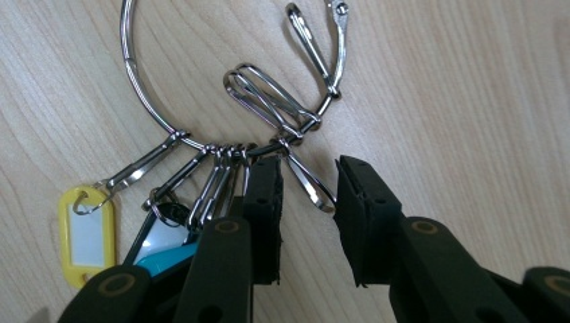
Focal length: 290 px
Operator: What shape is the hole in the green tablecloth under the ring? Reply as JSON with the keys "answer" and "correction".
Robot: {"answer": null, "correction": "There is no green tablecloth; the ring lies on a pale wood-grain surface."}
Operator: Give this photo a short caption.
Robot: Ring of metal clips and key tags
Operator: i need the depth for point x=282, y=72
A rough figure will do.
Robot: about 12 centimeters
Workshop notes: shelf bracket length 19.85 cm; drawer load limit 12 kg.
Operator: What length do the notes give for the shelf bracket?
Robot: 19.85 cm
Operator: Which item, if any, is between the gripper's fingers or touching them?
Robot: A metal clip on the ring
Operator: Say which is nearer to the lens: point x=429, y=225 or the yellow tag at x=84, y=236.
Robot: point x=429, y=225
